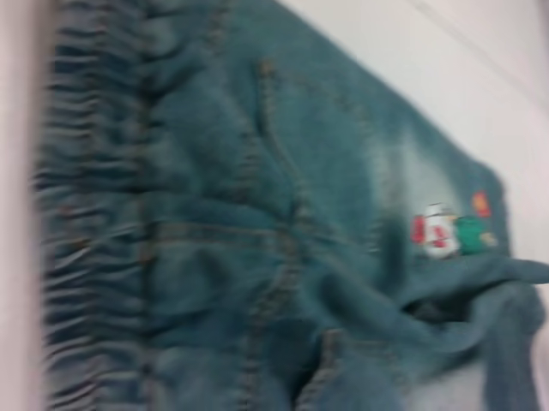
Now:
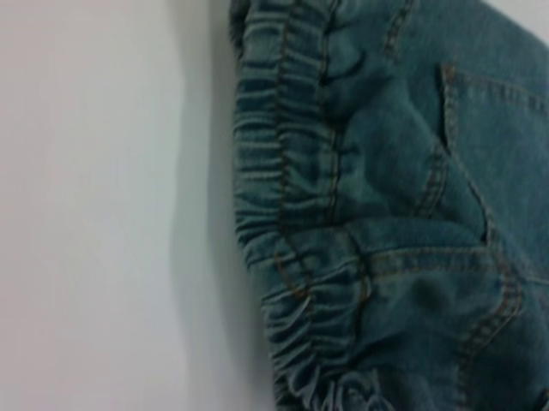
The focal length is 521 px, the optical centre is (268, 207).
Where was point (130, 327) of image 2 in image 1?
out of view
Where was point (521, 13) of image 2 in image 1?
[335, 25]
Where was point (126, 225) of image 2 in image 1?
out of view
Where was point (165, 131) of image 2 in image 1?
out of view
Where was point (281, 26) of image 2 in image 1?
[100, 3]
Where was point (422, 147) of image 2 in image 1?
[233, 126]
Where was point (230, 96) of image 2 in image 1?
[44, 61]
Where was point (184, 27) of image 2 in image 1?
out of view
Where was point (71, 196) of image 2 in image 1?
out of view
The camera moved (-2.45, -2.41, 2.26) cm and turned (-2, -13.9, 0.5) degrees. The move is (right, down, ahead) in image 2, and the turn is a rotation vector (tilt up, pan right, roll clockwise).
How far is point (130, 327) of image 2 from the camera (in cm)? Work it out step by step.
In image 1: out of view, so can't triangulate
Depth ≈ 18.5 cm
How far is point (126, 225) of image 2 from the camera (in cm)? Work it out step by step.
In image 1: out of view, so can't triangulate
Depth ≈ 19.0 cm
